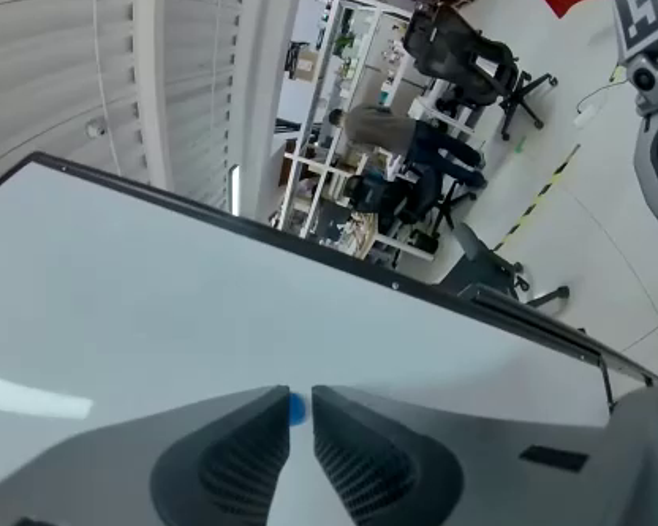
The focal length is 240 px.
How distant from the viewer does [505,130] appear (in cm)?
212.7

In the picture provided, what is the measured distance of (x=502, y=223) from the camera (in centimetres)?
200.1

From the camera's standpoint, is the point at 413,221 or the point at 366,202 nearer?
the point at 413,221

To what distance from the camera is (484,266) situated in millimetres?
1118

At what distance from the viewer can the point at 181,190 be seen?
291.2 centimetres

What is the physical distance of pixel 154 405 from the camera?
127 millimetres

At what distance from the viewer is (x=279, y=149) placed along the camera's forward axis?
422.3 centimetres

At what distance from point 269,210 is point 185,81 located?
9.761 ft

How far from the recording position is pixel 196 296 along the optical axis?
0.575 ft

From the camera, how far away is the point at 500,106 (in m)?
2.21

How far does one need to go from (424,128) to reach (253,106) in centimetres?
290.6

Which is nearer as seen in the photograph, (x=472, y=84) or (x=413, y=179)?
(x=472, y=84)

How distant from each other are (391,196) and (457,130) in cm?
159.1

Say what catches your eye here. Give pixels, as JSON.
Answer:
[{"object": "blue magnet", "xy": [296, 409]}]

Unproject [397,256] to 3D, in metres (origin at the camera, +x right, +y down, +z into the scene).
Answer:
(1.096, -0.100, 3.764)

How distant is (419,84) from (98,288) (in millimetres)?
5112

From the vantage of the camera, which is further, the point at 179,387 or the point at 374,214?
the point at 374,214

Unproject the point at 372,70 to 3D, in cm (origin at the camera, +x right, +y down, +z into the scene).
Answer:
(74.0, -298.0, 311.5)
